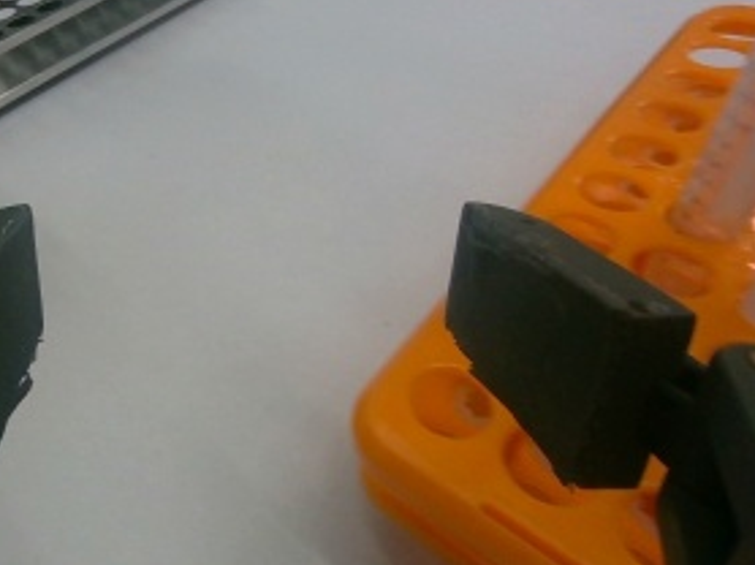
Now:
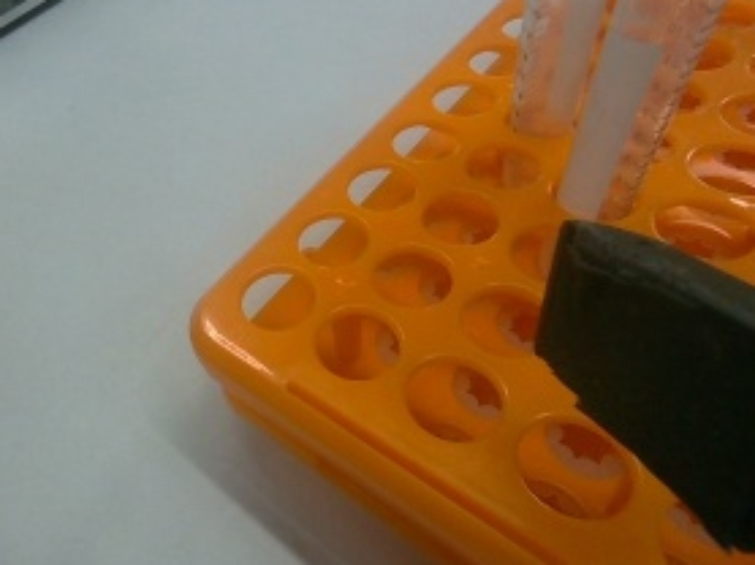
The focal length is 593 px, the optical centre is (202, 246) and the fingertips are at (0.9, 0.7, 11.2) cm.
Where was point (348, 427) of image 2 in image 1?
[557, 561]
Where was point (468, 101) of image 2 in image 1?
[619, 194]
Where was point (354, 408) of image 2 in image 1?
[565, 542]
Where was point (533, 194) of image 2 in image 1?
[715, 305]
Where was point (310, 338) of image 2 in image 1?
[496, 451]
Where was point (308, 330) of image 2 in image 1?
[492, 442]
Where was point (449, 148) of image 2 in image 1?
[609, 246]
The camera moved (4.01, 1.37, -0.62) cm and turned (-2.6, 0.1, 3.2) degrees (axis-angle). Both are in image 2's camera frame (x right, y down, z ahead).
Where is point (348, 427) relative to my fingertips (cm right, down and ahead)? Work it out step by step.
Same point in image 1: (557, 561)
Lens distortion: small
With the camera's turn undone = (557, 561) rotated by (2.6, -0.1, -3.2) degrees = (564, 507)
Disparity in x = 564 - 348 = 216 px
Pixels from centre = 564 - 202 = 362 px
Depth = (focal length * move right - pixels from centre * move ahead) / disparity = (593 * 4.01 - 362 * (-0.62)) / 216 = (2377.93 - (-224.44)) / 216 = 2602.37 / 216 = 12.0 cm
Right of the camera = (x - centre x) * depth / focal length = (348 - 202) * 12.0 / 593 = 3.0 cm
Down from the camera = (y - centre y) * depth / focal length = (427 - 246) * 12.0 / 593 = 3.7 cm
From the fingertips = (right, down, depth) - fingertips = (3.0, 3.7, 12.0) - (0.9, 0.7, 11.2) = (2.1, 3.0, 0.8) cm
Between the fingers? no
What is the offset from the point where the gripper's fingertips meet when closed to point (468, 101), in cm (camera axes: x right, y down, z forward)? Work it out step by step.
Same point in image 1: (619, 194)
Lens distortion: small
With the camera's turn undone = (619, 194) rotated by (2.6, -0.1, -3.2) degrees = (616, 144)
Disparity in x = 616 - 468 = 148 px
Pixels from centre = 616 - 202 = 414 px
Depth = (focal length * move right - pixels from centre * move ahead) / disparity = (593 * 4.01 - 414 * (-0.62)) / 148 = (2377.93 - (-256.68)) / 148 = 2634.61 / 148 = 17.8 cm
Right of the camera = (x - centre x) * depth / focal length = (468 - 202) * 17.8 / 593 = 8.0 cm
Down from the camera = (y - centre y) * depth / focal length = (101 - 246) * 17.8 / 593 = -4.4 cm
From the fingertips = (right, down, depth) - fingertips = (8.0, -4.4, 17.8) - (0.9, 0.7, 11.2) = (7.1, -5.1, 6.6) cm
Between the fingers? no
